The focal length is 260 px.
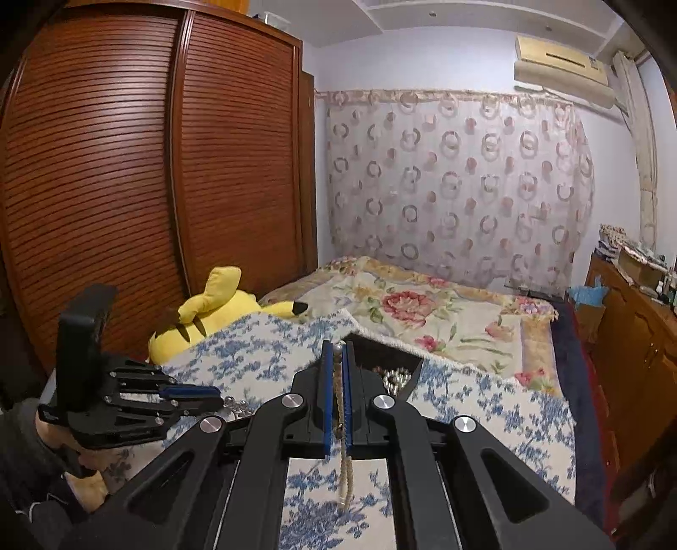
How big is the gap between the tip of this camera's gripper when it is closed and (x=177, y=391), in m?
0.17

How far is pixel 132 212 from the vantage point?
2.150ft

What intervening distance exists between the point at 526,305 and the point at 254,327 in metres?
1.28

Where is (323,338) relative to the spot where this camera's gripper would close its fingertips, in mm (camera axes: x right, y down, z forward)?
(-27, 66, 372)

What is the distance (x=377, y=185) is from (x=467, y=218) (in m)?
0.80

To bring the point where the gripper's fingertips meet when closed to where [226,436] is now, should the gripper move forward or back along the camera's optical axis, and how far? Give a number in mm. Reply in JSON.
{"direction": "back", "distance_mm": 65}

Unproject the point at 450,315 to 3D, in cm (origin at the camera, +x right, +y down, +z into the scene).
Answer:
(50.9, 13.3, 108.9)

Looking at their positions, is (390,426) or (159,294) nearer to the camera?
(390,426)

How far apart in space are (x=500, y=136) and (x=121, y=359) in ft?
7.33

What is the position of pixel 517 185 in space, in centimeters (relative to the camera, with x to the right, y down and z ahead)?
(133.7, -74.2, 149.5)

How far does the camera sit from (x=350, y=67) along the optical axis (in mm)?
1758

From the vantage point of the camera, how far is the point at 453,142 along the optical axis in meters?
1.64

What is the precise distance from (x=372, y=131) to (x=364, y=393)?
2276mm

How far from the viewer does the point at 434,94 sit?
5.039ft

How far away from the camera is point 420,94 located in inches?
62.64

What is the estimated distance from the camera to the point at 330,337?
19.66 inches

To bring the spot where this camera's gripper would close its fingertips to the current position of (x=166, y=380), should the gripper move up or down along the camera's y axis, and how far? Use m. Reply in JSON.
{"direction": "down", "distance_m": 0.053}

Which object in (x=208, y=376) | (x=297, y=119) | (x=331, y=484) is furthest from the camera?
(x=297, y=119)

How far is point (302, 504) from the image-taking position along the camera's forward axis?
0.20 metres

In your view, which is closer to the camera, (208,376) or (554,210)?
(208,376)

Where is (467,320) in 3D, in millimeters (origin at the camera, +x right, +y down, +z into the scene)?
(575, 155, 1042)

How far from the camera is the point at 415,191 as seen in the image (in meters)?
1.94

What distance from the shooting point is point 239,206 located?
1.04 meters

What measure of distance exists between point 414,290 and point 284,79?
132.4 centimetres

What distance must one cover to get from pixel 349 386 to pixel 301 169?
1433mm

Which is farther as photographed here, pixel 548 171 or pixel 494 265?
pixel 494 265

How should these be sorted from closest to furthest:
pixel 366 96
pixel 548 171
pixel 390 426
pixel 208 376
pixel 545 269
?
pixel 390 426 → pixel 208 376 → pixel 548 171 → pixel 545 269 → pixel 366 96
